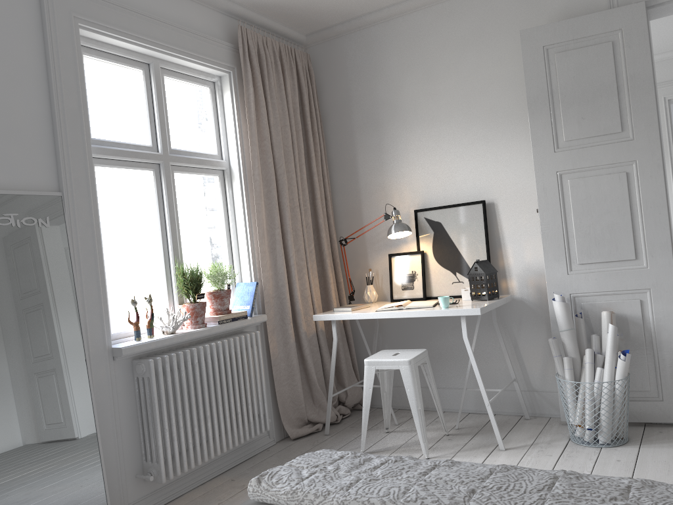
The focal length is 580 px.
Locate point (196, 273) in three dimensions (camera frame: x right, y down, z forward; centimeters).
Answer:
(-78, 13, 324)

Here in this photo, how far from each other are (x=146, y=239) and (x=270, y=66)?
148 cm

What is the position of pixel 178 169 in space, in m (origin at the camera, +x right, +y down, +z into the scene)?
(-0.91, -0.47, 3.36)

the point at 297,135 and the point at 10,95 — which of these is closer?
the point at 10,95

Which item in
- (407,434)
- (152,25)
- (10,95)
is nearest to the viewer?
(10,95)

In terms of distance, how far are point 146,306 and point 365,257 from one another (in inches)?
66.6

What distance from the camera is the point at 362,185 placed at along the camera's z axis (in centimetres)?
424

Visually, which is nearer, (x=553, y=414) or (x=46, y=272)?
(x=46, y=272)

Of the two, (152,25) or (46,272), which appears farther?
(152,25)

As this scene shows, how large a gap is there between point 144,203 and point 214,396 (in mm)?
1109

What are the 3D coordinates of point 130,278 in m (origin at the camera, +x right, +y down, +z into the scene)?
(-1.07, 0.15, 3.04)

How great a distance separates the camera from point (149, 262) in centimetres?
315

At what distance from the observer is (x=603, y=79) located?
3.29m

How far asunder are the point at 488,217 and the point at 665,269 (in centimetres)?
105

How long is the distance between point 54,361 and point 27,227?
572mm

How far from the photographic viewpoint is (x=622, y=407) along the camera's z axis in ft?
10.2

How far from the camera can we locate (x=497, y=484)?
4.17 feet

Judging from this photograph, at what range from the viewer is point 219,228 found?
12.0 feet

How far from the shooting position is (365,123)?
4.20 metres

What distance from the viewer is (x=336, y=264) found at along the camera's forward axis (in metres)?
4.26

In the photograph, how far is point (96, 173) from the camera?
2.92 metres

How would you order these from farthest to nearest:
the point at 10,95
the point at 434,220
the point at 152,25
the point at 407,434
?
the point at 434,220, the point at 407,434, the point at 152,25, the point at 10,95

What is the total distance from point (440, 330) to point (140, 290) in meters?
1.99
